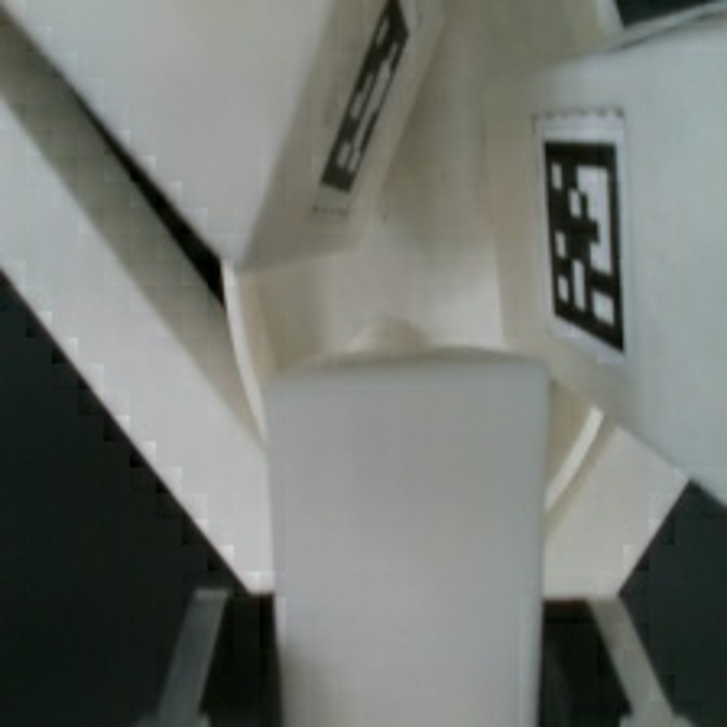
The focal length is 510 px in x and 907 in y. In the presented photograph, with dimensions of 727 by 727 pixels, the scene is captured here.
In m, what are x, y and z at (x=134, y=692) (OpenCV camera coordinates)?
(-0.082, 0.066, 0.180)

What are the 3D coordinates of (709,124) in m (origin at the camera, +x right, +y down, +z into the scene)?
(0.042, -0.016, 0.064)

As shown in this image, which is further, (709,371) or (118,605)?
(118,605)

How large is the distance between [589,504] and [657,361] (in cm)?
6.0

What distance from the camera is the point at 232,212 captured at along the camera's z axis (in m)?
0.063

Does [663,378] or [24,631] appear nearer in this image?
[663,378]

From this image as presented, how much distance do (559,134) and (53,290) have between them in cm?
11.8

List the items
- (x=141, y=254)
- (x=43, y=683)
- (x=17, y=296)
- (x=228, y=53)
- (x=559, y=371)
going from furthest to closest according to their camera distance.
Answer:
(x=43, y=683), (x=17, y=296), (x=141, y=254), (x=559, y=371), (x=228, y=53)

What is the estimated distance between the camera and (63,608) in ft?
0.573

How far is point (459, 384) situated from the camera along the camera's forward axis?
0.066 metres

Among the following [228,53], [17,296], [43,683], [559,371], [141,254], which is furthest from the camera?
[43,683]

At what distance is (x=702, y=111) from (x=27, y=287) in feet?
0.459

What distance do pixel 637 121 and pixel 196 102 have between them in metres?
0.062

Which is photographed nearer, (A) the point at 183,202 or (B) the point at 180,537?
(A) the point at 183,202

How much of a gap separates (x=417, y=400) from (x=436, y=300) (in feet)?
0.274

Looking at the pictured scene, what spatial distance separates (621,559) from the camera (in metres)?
0.136

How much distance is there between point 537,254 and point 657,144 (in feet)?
0.129

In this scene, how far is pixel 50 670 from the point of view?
0.179m

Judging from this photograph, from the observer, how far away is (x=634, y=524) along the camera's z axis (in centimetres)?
13.5

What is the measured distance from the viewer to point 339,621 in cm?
7.0

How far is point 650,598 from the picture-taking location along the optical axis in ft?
0.565

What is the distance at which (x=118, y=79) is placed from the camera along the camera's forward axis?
0.061m

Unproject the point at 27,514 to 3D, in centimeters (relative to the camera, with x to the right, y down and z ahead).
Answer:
(-11.2, 2.9, 16.9)
